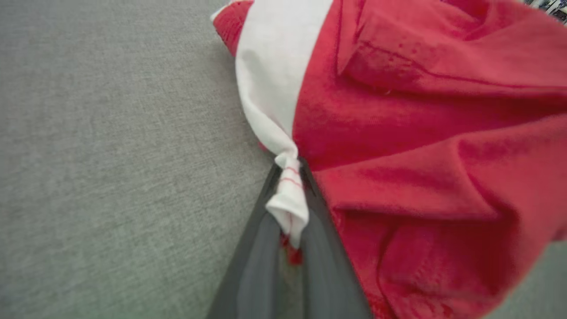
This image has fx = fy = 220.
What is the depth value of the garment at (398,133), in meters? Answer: 0.076 m
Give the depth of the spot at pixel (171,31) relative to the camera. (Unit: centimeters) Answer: 14.9 cm
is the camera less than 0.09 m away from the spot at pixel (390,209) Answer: yes
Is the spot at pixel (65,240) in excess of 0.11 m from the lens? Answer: no
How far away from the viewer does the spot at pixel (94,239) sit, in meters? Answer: 0.070 m
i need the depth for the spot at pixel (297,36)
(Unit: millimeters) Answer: 81 mm
